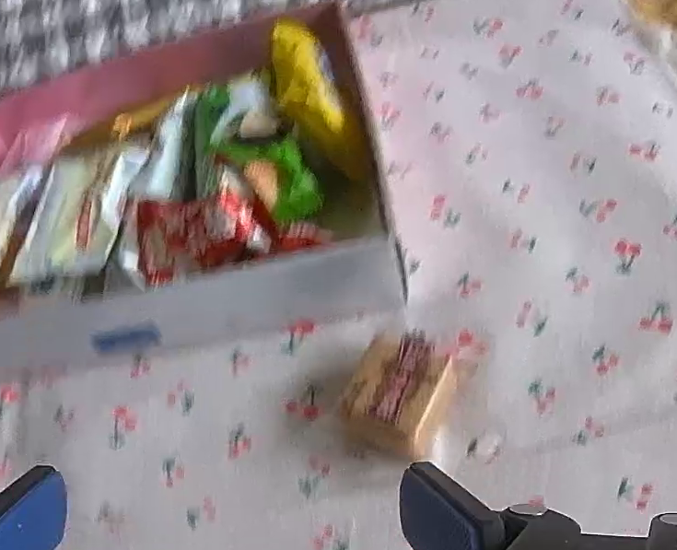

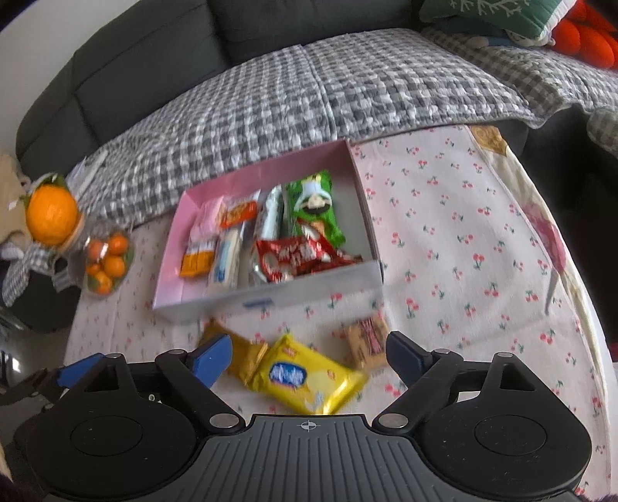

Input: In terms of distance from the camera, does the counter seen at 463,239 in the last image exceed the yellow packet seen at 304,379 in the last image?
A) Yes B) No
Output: A
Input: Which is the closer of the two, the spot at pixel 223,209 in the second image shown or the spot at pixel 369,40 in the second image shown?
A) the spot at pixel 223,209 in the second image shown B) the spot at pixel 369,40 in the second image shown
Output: A
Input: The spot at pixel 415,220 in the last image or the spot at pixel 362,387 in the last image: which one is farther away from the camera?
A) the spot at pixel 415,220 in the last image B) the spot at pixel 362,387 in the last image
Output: A
